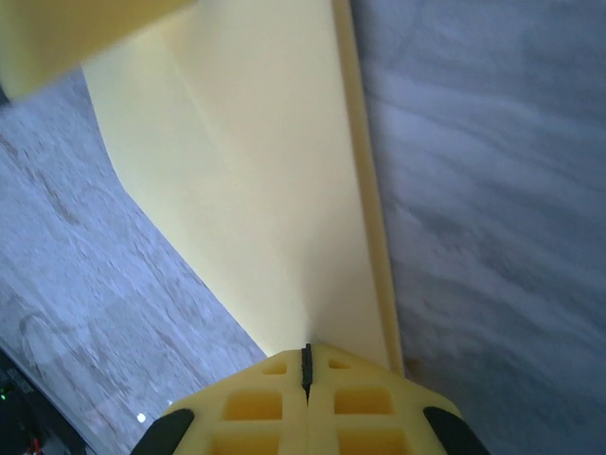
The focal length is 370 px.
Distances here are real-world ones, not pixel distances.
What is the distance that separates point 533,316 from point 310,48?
6.0 centimetres

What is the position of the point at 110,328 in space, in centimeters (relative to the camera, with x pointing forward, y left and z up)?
(17.2, 9.1, -4.7)

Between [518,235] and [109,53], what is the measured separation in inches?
4.46

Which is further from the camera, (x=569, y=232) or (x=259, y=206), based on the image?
(x=259, y=206)

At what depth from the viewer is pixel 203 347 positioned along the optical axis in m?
0.127

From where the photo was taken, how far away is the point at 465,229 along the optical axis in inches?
2.48

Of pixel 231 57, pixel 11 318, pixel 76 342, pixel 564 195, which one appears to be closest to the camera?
pixel 564 195

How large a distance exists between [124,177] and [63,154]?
0.044 m

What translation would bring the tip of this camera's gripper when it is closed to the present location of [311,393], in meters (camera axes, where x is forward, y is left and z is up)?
(-0.025, 0.000, 0.005)

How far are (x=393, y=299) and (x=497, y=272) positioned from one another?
2.1 cm

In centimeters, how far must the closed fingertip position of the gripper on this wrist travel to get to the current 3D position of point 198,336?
5.0

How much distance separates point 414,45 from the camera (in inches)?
2.32

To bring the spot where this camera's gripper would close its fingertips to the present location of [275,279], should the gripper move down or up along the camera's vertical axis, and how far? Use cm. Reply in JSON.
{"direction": "up", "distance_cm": 2.3}

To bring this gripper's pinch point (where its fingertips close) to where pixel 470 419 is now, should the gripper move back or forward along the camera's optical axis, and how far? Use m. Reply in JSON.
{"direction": "back", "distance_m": 0.019}

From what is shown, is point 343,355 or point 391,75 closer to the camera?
point 391,75

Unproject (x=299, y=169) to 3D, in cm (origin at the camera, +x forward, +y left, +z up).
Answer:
(7.6, 0.1, 1.2)

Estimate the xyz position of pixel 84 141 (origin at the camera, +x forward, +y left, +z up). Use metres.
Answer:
(0.132, 0.079, 0.031)

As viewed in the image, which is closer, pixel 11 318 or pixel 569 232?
pixel 569 232

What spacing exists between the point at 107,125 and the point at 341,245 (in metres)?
0.091

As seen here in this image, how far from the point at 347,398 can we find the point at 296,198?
4.1 cm

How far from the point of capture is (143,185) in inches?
4.60

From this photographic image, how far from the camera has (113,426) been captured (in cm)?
21.8

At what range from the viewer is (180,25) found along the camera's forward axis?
8.2 centimetres

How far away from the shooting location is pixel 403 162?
2.59 inches

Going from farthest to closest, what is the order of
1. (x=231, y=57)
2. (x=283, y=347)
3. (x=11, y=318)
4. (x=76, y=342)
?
(x=11, y=318) → (x=76, y=342) → (x=283, y=347) → (x=231, y=57)

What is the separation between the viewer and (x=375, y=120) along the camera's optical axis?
6.7 centimetres

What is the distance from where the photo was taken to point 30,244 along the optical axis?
20.3 centimetres
